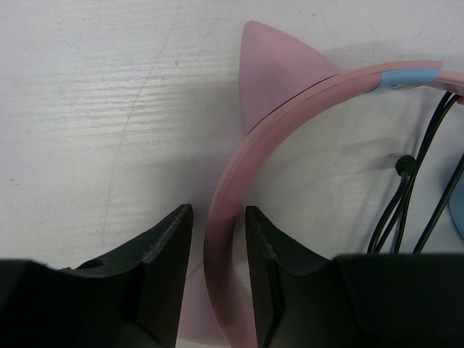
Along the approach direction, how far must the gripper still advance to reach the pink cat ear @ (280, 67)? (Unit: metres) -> 0.045
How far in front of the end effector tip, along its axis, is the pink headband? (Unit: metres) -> 0.037
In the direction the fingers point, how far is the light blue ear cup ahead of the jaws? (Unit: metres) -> 0.013
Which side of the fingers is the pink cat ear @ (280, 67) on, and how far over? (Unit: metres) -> 0.030 to the right
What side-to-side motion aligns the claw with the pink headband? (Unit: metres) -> 0.034 to the right
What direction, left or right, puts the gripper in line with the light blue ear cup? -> right
